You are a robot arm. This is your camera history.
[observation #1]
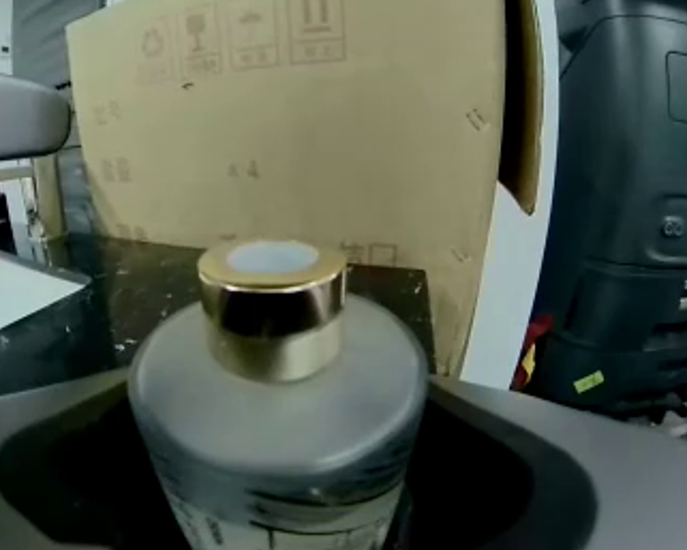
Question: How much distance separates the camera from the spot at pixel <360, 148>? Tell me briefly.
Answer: Estimated at 27.9 cm.

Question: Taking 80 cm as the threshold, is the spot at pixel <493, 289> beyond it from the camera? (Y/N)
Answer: N

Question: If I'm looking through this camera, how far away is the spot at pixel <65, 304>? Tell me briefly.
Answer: 22.7 cm from the camera.

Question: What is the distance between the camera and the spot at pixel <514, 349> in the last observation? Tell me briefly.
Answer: It's roughly 53.7 cm from the lens.

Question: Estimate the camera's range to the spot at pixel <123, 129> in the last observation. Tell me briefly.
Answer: I'd say 30.3 cm.

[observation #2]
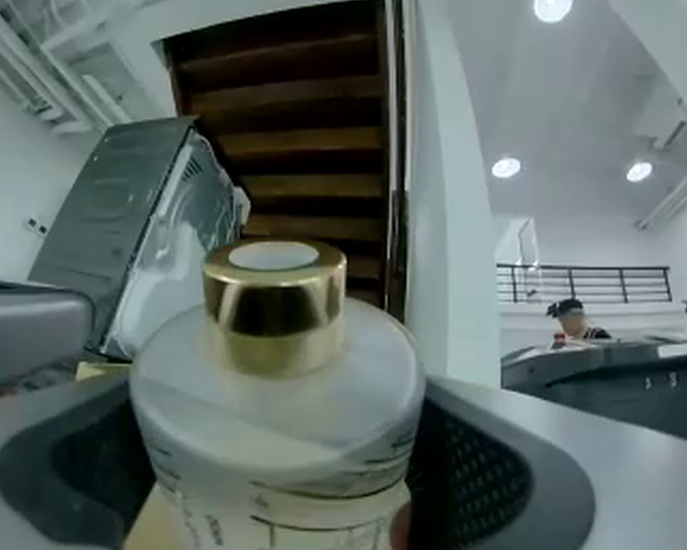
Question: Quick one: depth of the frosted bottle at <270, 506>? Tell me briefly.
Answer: Approximately 5.6 cm.

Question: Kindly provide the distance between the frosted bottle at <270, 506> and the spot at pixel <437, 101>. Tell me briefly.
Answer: roughly 91.8 cm

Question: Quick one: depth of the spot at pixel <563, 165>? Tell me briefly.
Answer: Somewhere near 498.3 cm.

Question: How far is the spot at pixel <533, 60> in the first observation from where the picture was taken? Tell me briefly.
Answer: Its depth is about 23.2 cm.

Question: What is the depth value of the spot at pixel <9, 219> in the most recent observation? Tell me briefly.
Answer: I'd say 157.5 cm.

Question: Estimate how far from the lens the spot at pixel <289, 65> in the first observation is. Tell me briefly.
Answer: About 24.6 cm from the camera.

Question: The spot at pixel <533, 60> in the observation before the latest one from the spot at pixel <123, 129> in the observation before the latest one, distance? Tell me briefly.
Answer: approx 44.1 cm

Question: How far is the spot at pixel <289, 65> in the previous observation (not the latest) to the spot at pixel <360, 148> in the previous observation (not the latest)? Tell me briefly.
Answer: roughly 10.0 cm

